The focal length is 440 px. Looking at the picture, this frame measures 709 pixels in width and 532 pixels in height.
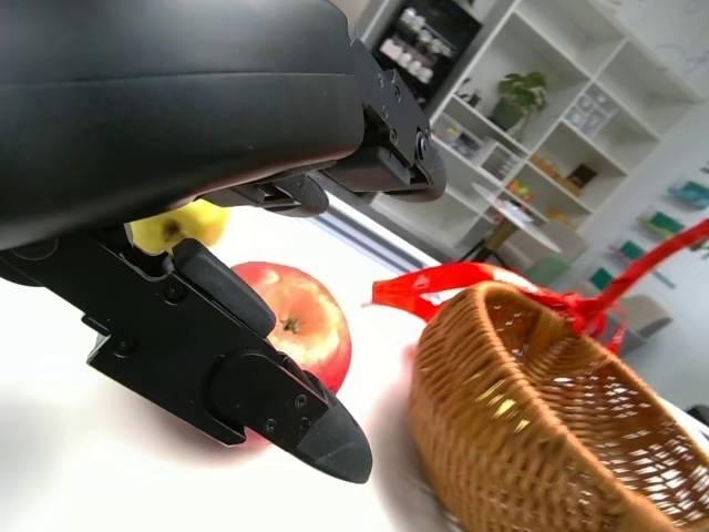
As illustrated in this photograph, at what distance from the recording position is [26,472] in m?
0.15

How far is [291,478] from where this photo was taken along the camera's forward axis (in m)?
0.20

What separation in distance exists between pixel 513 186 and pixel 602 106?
2.955 ft

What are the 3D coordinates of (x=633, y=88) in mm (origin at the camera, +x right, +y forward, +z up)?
(2173, 3465, 1419)

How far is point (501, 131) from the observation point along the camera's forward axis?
3515mm

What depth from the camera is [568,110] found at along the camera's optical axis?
3356mm

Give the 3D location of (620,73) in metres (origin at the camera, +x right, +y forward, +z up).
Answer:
(2.040, 3.405, 1.508)

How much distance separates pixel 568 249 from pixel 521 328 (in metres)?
3.50

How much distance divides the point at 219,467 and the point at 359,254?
0.936 ft

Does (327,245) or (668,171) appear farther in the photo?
(668,171)

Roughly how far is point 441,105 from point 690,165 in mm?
1844

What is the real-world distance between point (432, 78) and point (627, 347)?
2.36m

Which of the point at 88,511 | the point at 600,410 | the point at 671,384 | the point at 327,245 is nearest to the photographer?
the point at 88,511

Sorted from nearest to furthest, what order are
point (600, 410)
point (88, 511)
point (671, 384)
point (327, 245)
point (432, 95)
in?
point (88, 511) → point (600, 410) → point (327, 245) → point (671, 384) → point (432, 95)

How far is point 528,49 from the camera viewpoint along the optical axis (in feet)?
11.10

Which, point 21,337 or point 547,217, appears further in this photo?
point 547,217

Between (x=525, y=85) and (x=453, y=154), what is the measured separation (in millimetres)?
768

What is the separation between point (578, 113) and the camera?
3491 millimetres

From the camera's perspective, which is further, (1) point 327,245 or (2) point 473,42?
(2) point 473,42

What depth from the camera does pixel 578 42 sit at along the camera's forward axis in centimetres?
334.3

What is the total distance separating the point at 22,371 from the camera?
172 mm

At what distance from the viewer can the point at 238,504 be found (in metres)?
0.18

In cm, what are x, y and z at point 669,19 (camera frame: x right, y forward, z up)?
(216.9, 305.3, 173.2)
